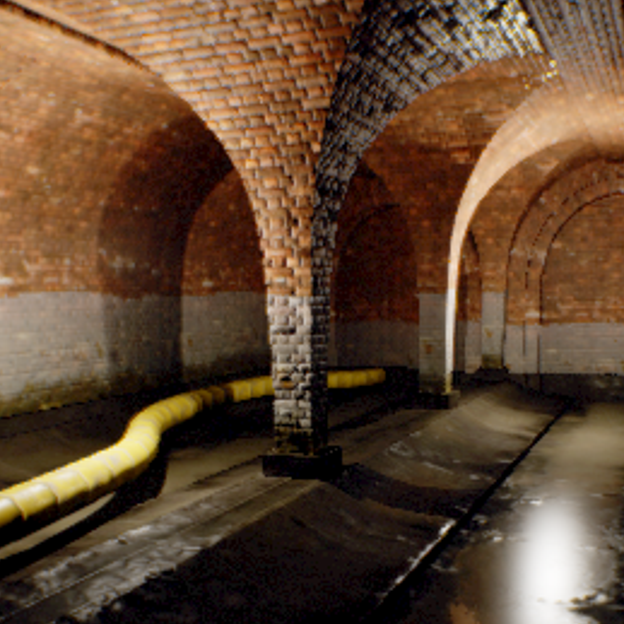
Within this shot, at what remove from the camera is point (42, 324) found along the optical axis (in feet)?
37.1

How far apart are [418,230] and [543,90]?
282 centimetres

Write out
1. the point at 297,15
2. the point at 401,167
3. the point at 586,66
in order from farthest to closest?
the point at 401,167
the point at 586,66
the point at 297,15

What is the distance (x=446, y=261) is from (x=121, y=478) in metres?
6.38

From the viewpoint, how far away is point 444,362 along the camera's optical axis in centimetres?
1219

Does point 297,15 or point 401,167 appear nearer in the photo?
point 297,15

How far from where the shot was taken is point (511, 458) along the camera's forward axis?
10.0 metres

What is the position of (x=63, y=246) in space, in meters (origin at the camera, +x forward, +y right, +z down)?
(11.71, -3.55, -0.83)

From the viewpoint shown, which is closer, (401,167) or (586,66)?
(586,66)

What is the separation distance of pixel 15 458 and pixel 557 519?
677 centimetres

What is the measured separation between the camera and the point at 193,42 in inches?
279

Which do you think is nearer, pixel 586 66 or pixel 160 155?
pixel 586 66

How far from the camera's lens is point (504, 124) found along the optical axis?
35.5ft

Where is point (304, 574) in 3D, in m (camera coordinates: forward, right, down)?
(5.66, -0.06, 2.03)

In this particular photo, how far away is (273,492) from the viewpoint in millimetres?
7103

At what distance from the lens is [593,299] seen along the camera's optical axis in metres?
16.1

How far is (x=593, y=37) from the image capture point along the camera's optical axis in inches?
316

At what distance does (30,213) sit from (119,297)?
223 centimetres

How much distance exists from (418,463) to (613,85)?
203 inches

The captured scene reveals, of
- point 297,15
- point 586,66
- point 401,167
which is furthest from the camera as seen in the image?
point 401,167

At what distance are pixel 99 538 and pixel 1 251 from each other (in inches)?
205

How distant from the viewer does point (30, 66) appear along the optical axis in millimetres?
9274

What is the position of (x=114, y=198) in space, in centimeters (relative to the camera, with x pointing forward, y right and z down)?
(1239, -296, -159)
